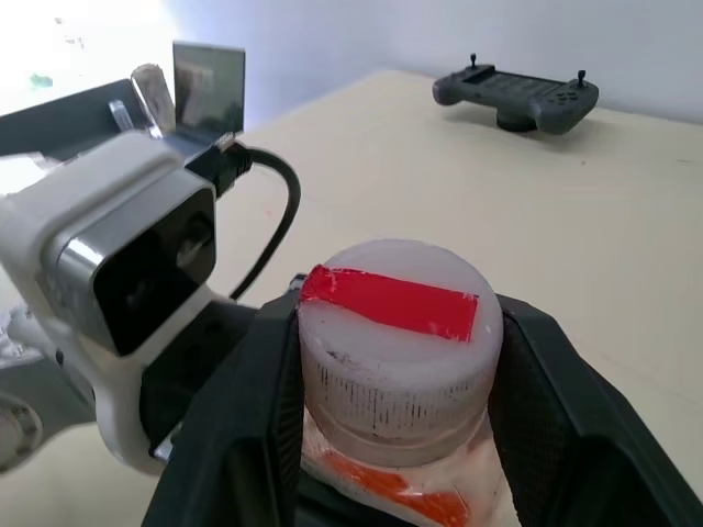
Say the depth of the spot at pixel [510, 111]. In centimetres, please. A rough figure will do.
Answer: 53 centimetres
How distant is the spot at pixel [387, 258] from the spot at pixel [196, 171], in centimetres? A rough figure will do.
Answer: 7 centimetres
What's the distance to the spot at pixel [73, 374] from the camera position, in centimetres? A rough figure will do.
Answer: 16 centimetres
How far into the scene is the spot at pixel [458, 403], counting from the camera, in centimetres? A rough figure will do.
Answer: 7 centimetres
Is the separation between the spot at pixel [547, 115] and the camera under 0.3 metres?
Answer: nope
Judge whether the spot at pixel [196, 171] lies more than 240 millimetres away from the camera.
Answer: nope
